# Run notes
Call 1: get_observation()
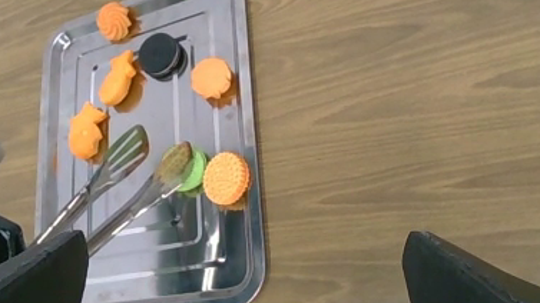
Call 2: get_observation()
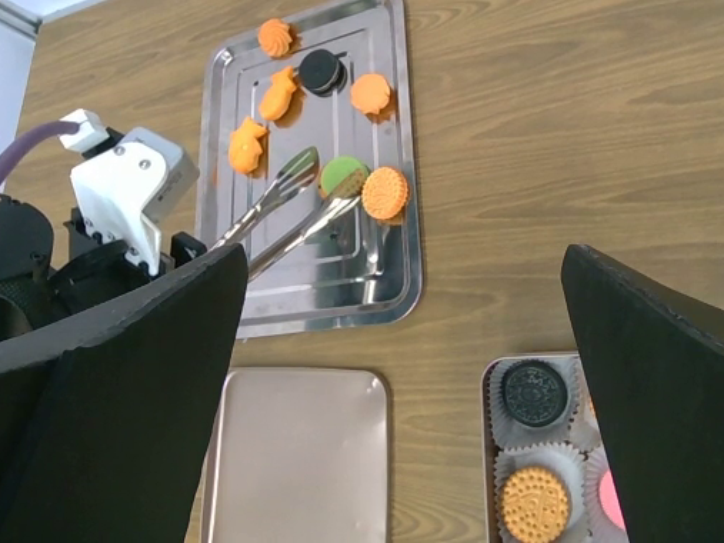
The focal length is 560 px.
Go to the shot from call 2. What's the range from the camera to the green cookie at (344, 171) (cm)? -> 54.0 cm
